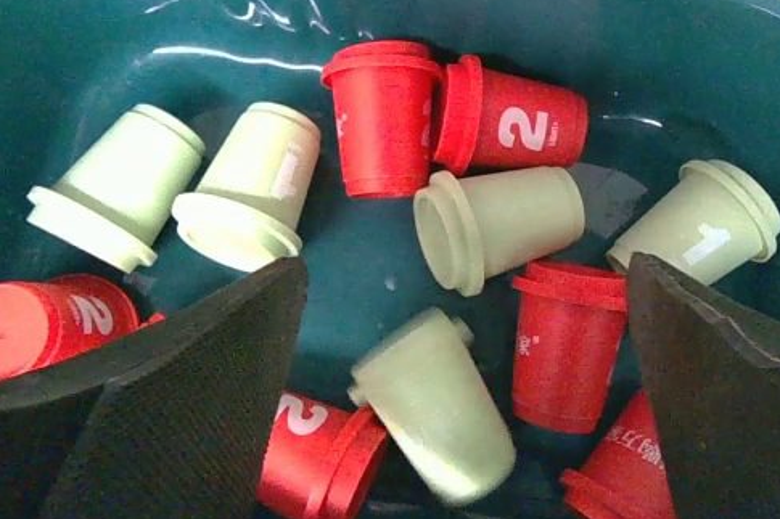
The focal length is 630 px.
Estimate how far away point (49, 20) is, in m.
0.172
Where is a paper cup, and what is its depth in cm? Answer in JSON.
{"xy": [420, 380], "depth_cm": 16.1}
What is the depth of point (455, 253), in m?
0.169
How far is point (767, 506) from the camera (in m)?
0.081
